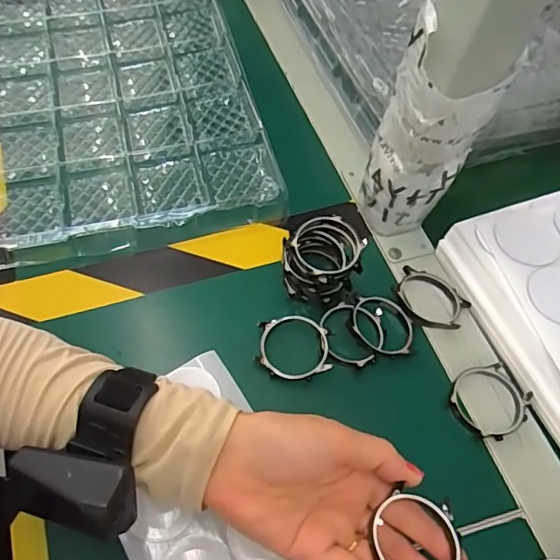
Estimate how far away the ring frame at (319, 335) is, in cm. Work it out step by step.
Endpoints: (259, 348), (329, 348)
Actual size ≈ 4.8 cm
Apparent size = 329 − 259 = 70 px
Focal length ≈ 510 px
Distance from the camera = focal length × actual size ÷ apparent size = 510 × 4.8 ÷ 70 = 35.0 cm
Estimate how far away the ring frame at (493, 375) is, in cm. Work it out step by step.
Endpoints: (459, 372), (517, 430)
Actual size ≈ 5.4 cm
Apparent size = √((517 − 459)² + (430 − 372)²) = 82 px
Distance from the camera = focal length × actual size ÷ apparent size = 510 × 5.4 ÷ 82 = 33.6 cm
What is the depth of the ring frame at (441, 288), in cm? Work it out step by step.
Endpoints: (395, 290), (460, 324)
Actual size ≈ 5.4 cm
Apparent size = √((460 − 395)² + (324 − 290)²) = 73 px
Distance from the camera = focal length × actual size ÷ apparent size = 510 × 5.4 ÷ 73 = 37.7 cm
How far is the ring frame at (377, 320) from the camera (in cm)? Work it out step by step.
Endpoints: (350, 327), (413, 327)
Actual size ≈ 4.5 cm
Apparent size = 413 − 350 = 63 px
Distance from the camera = focal length × actual size ÷ apparent size = 510 × 4.5 ÷ 63 = 36.4 cm
